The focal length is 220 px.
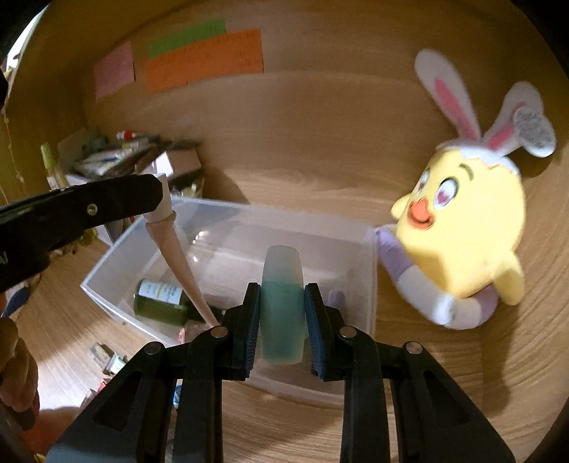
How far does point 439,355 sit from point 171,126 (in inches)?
19.15

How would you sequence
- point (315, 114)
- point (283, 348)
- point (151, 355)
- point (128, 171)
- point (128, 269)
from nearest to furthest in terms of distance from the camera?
point (151, 355) < point (283, 348) < point (128, 269) < point (315, 114) < point (128, 171)

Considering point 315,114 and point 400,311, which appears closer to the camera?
point 400,311

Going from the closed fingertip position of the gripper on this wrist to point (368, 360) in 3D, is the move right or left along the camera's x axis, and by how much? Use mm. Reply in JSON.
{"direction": "right", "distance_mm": 29}

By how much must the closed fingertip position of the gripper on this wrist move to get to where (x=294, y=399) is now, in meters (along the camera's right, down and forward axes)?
(0.011, 0.106, 0.024)

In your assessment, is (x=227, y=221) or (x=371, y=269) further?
(x=227, y=221)

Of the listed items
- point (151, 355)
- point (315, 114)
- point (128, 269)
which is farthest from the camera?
point (315, 114)

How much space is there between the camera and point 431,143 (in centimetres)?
20.9

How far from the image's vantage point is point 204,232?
0.280 meters

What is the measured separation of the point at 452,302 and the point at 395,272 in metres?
0.058

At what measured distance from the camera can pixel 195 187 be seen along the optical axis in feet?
0.991

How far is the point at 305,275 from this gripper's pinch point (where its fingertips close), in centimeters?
12.2

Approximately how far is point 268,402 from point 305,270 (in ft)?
0.499

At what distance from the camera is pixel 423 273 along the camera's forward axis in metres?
0.152

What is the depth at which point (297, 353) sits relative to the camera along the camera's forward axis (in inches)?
4.14

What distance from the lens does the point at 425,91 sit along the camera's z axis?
0.170 meters

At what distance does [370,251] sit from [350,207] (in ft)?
0.450

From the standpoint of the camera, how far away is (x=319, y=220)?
217mm

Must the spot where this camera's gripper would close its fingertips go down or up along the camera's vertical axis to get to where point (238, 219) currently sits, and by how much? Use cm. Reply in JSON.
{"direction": "up", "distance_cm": 5.5}

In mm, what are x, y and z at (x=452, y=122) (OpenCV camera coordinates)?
(193, -127, 163)

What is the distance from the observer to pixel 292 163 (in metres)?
0.295

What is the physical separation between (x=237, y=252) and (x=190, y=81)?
26.0cm

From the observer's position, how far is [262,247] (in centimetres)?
26.7

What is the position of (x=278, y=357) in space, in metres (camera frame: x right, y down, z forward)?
(-0.001, 0.064, 0.103)

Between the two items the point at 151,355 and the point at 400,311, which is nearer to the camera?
the point at 151,355

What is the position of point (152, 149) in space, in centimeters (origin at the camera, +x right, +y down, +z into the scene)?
(-18.9, -12.8, 26.6)

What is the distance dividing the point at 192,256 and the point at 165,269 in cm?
4.4
